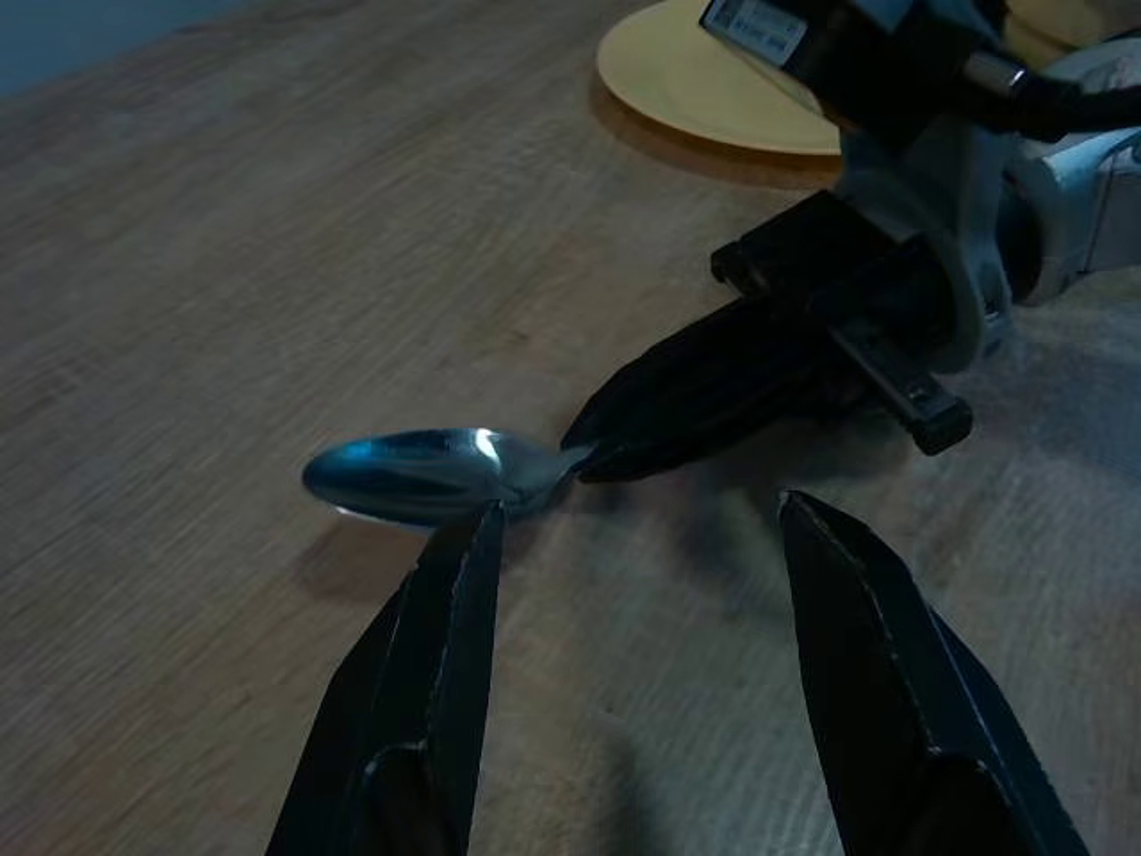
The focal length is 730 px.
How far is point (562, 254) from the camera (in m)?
0.297
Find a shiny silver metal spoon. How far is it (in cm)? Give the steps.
Position in the image: (418, 477)
Edges: (306, 486), (573, 470)
Apparent span = √((573 - 306)² + (486 - 470)²) = 267 px
True span ≈ 7.3 cm
Distance from the camera = focal length · true span / apparent span = 730 · 7.3 / 267 = 20.0 cm
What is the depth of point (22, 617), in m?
0.189
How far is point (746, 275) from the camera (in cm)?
23.2
